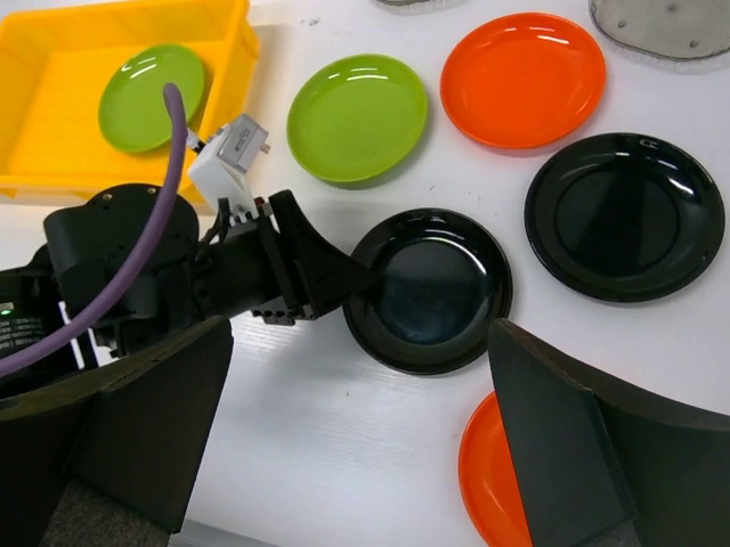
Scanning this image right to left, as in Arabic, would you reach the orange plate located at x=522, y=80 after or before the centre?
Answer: before
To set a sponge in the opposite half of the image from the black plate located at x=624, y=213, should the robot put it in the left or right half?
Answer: left
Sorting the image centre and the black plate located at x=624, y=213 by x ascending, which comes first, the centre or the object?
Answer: the centre
